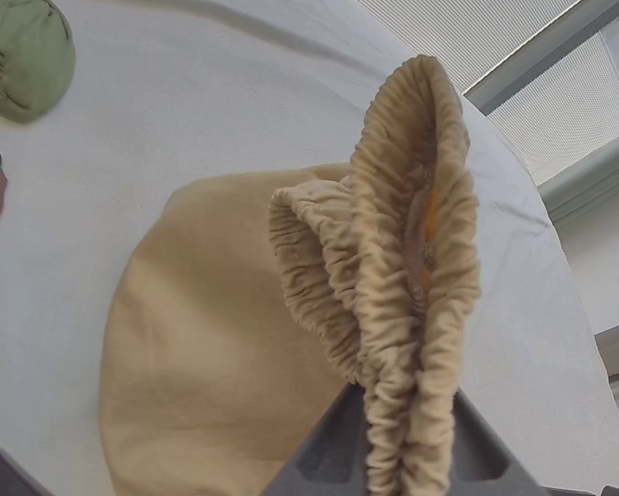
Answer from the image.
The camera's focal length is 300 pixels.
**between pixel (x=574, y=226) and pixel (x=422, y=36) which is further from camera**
Pixel (x=574, y=226)

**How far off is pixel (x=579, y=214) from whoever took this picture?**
~131.6 cm

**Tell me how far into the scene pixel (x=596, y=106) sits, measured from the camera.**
~88.4 cm

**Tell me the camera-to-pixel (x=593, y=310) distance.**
~121.5 cm

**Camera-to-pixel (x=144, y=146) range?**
~23.8 cm

